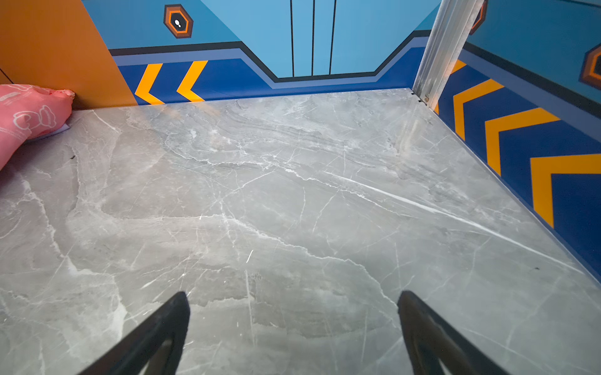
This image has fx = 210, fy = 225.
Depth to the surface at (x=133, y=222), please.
22.0 cm
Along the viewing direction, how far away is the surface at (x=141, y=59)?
38.1 cm
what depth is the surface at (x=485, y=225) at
20.5 cm
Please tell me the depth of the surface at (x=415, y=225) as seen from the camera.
20.6 cm
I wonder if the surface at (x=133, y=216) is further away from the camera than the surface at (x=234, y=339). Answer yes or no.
yes
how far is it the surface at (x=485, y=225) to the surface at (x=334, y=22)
35.6 cm
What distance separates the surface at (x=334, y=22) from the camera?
36.3 cm
